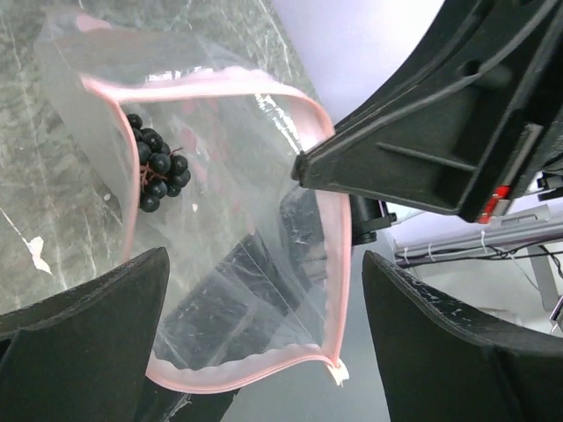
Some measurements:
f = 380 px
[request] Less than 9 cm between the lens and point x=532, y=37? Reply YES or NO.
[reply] NO
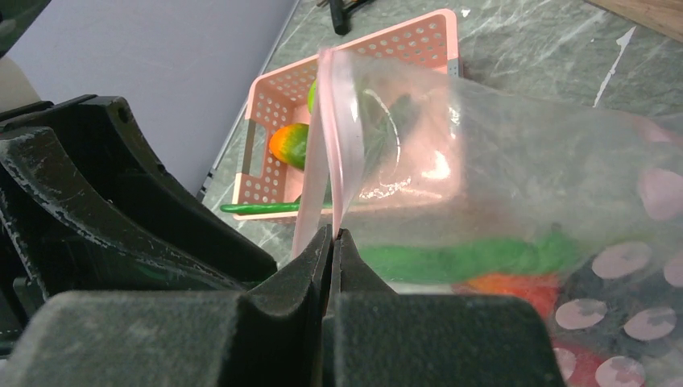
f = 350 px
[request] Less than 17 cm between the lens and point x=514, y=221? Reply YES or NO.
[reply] NO
